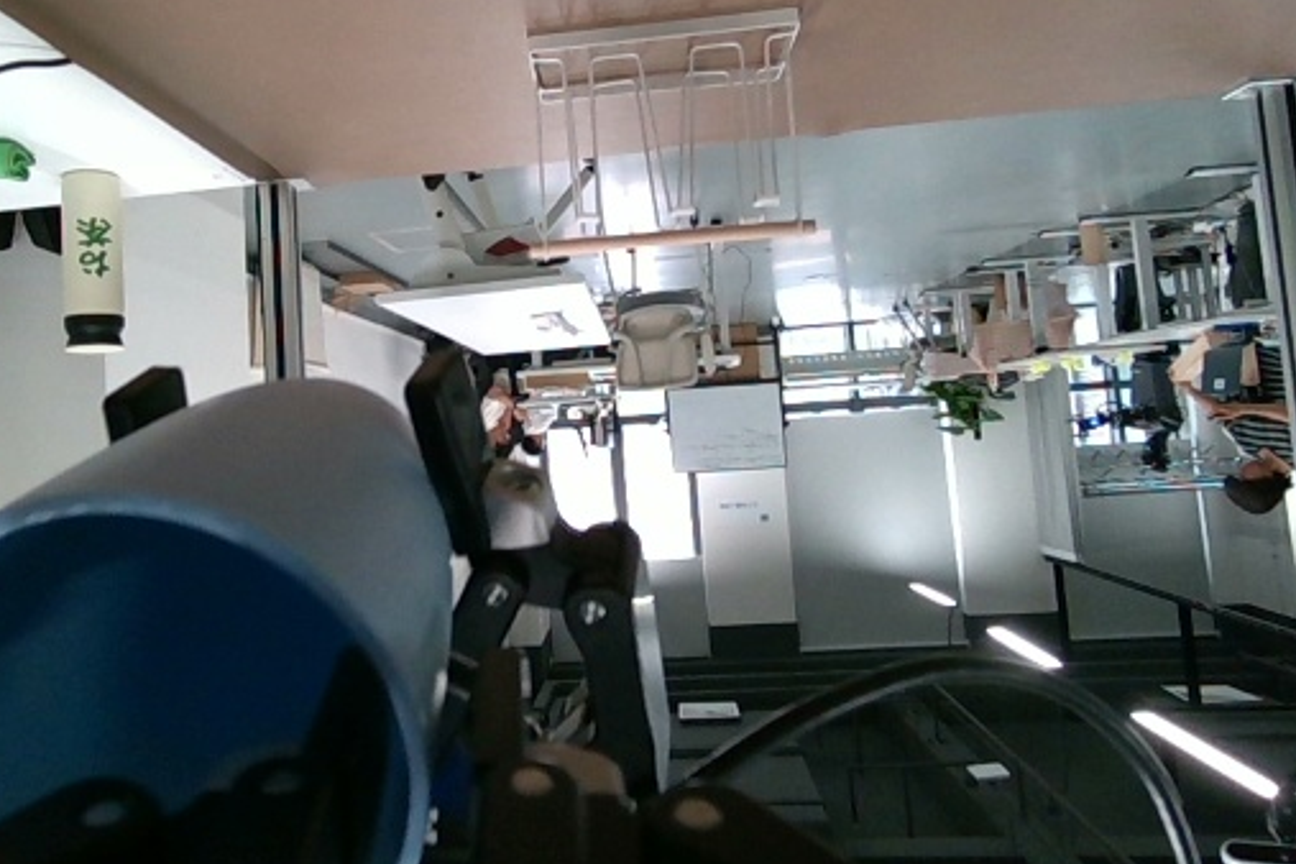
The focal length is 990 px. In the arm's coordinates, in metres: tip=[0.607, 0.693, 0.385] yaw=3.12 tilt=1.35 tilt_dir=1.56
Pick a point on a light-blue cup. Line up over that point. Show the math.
Light-blue cup: pixel (146, 624)
Spot straight below the gripper: (433, 643)
Offset right in the picture ≈ -0.056 m
Offset up in the picture ≈ -0.025 m
Picture right, in the arm's axes = (cos(yaw), sin(yaw)) = (cos(3.12), sin(3.12)) = (-1.000, 0.022)
Picture up, in the arm's axes = (-sin(yaw), cos(yaw)) = (-0.022, -1.000)
Move = offset right × picture right + offset up × picture up = -0.056 × (-1.000, 0.022) + (-0.025) × (-0.022, -1.000) = (0.057, 0.024) m
Target = tip + move = (0.607, 0.693) + (0.057, 0.024) = (0.664, 0.717) m
Distance to move = √(0.057² + 0.024²) = 0.062 m
Lined up already (within 0.02 m)? 0.062 ≥ 0.02, so no
